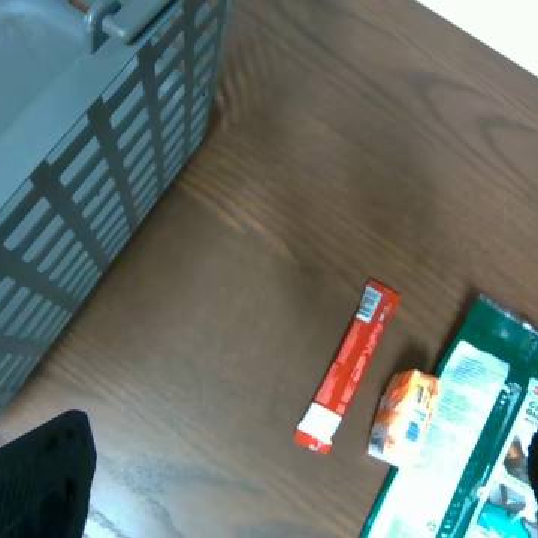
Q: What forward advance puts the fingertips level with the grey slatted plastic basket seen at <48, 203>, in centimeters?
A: 13.9 centimeters
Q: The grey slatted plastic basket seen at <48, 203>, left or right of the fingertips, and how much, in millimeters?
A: 121 millimeters to the left
